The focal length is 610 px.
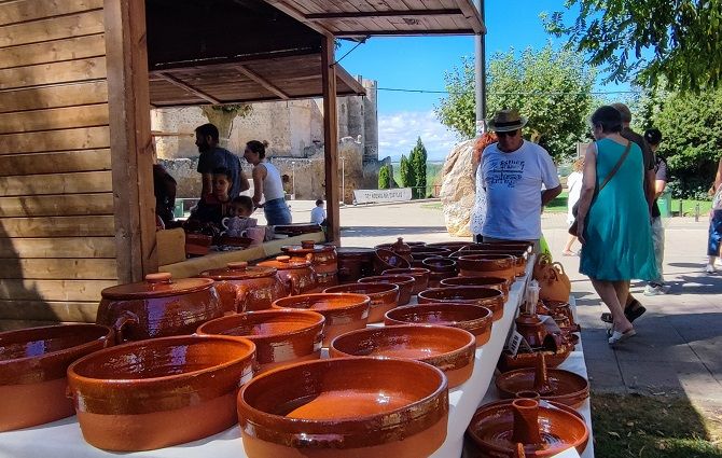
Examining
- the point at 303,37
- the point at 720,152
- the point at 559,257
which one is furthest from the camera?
the point at 720,152

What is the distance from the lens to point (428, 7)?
12.5 ft

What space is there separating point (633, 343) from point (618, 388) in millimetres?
1156

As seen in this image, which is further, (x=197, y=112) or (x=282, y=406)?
(x=197, y=112)

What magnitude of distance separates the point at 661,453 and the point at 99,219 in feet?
9.35

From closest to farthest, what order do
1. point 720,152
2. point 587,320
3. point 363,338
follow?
1. point 363,338
2. point 587,320
3. point 720,152

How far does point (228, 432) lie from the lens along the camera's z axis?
1.15 m

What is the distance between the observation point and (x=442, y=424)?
3.50ft

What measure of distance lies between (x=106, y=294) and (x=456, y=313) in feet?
3.29

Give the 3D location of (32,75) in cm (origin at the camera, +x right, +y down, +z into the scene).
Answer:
(-138, -64, 258)

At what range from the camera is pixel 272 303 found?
1869mm

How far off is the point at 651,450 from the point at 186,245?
251cm

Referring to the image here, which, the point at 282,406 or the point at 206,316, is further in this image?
the point at 206,316

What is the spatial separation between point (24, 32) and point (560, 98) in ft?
72.8

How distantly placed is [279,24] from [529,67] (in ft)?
68.7

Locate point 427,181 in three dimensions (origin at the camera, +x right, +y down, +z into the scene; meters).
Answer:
(4.41, -3.15, 40.84)

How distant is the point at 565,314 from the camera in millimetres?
3352

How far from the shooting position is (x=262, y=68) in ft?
16.6

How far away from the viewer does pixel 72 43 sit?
2.47 meters

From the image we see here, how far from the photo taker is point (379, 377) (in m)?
1.24

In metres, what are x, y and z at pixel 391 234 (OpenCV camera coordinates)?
(0.73, 0.13, 14.63)

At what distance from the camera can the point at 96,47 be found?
2.42 metres

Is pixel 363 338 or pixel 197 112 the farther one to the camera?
pixel 197 112
